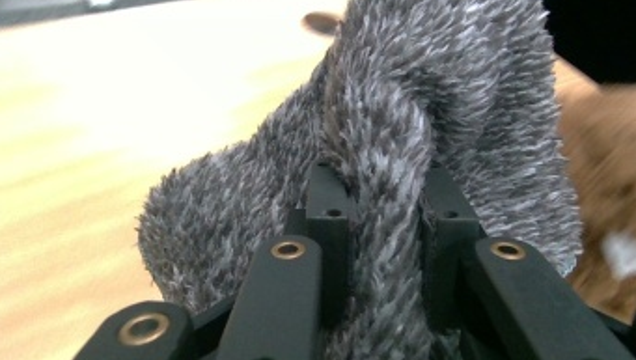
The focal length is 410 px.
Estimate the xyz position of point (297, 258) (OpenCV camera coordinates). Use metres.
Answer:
(-0.004, 0.015, 0.076)

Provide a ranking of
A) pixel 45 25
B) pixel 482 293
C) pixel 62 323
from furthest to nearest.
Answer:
pixel 45 25 > pixel 62 323 > pixel 482 293

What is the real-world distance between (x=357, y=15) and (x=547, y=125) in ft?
0.22

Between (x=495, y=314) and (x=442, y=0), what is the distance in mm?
76

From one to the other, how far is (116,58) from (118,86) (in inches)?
1.46

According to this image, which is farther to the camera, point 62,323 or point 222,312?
point 62,323

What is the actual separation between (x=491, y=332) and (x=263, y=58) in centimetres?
36.5

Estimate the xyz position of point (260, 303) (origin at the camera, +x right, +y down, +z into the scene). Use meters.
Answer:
(-0.009, 0.020, 0.065)

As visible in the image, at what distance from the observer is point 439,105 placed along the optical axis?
0.10 meters

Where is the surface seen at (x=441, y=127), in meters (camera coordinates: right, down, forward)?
(0.033, -0.014, 0.108)

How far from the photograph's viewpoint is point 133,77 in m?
0.35

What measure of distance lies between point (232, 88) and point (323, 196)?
29.3 centimetres

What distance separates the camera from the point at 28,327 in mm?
221

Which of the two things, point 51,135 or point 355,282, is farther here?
point 51,135

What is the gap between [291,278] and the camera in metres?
0.07

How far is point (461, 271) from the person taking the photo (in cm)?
8.0

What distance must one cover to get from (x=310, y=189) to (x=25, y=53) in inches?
14.38

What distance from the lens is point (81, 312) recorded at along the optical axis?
229 millimetres

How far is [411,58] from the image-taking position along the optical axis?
0.10m

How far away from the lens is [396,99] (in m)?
0.10

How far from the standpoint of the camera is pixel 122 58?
0.36 metres

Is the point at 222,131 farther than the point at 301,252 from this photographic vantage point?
Yes

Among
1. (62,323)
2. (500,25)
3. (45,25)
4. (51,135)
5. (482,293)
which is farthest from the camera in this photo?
(45,25)
